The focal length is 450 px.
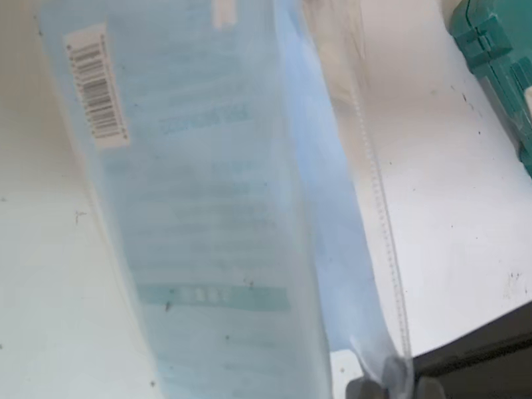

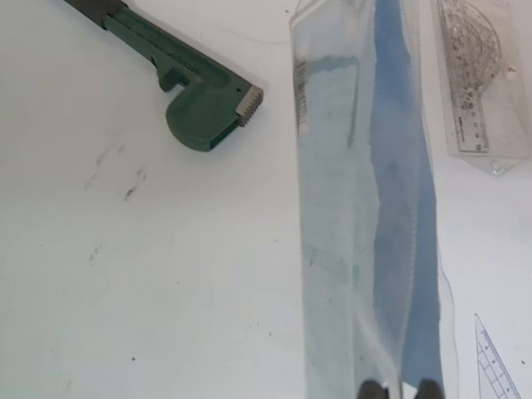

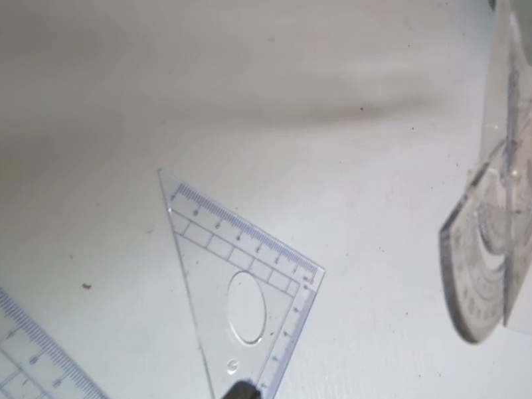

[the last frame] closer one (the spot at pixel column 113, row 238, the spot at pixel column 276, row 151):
The spot at pixel column 113, row 238.
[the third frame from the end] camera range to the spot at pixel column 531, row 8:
16.7 in.
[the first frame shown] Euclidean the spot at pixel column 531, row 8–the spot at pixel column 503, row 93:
4.1 in.
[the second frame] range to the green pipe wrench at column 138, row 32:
14.0 in.
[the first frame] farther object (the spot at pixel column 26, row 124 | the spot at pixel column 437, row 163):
The spot at pixel column 437, row 163.
